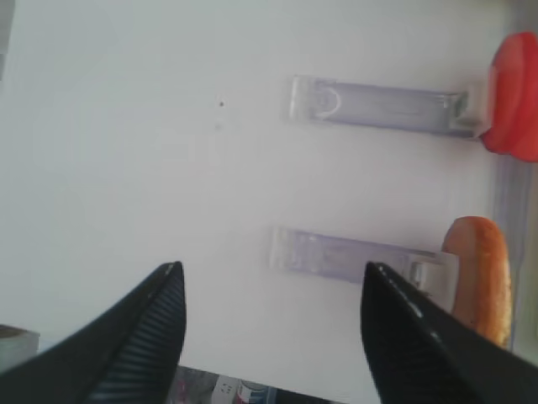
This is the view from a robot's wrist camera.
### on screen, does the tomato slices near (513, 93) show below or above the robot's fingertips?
above

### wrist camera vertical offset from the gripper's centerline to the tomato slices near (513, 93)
up 2.6 cm

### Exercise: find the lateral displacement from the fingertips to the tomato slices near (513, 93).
right 15.8 cm

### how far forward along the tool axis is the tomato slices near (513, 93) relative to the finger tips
around 16.6 cm

